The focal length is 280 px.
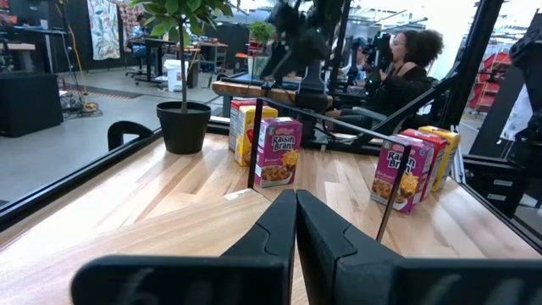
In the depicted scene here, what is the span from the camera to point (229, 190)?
1.662 ft

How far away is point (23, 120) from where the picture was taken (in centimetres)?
282.9

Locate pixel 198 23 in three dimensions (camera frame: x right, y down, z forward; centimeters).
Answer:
(-14.0, -24.8, 51.2)

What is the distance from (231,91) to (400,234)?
1607 mm

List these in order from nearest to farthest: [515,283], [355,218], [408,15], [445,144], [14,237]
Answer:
1. [515,283]
2. [14,237]
3. [355,218]
4. [445,144]
5. [408,15]

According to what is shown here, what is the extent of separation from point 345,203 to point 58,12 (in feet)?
15.323

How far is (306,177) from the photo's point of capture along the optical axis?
0.595 metres

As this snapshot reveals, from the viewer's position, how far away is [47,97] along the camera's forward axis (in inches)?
120.64

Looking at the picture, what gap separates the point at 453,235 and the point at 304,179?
0.280m

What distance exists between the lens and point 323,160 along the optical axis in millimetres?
703

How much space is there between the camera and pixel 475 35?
2.114 feet

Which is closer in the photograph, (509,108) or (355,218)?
(355,218)

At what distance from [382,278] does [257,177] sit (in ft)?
1.606

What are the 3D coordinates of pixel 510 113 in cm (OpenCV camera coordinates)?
(281.2, -50.0, 321.0)

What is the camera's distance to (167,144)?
0.632 m

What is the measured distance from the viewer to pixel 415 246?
1.333ft

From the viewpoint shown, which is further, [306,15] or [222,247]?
[306,15]
